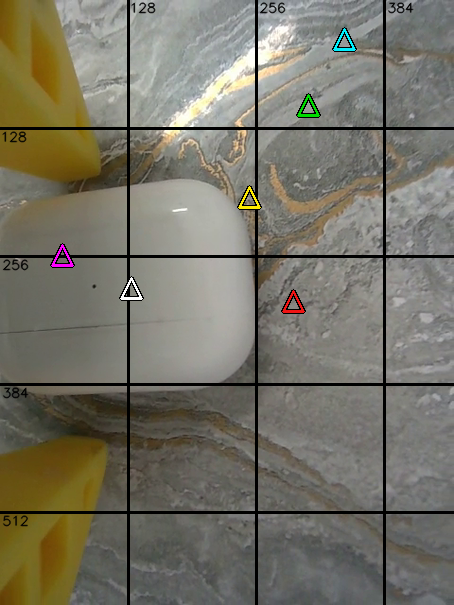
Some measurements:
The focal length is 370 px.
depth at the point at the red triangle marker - 3.4 inches
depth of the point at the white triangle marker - 2.9 inches
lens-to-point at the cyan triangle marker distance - 3.4 inches
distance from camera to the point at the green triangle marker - 3.4 inches
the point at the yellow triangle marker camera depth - 3.5 inches
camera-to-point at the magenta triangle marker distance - 3.0 inches
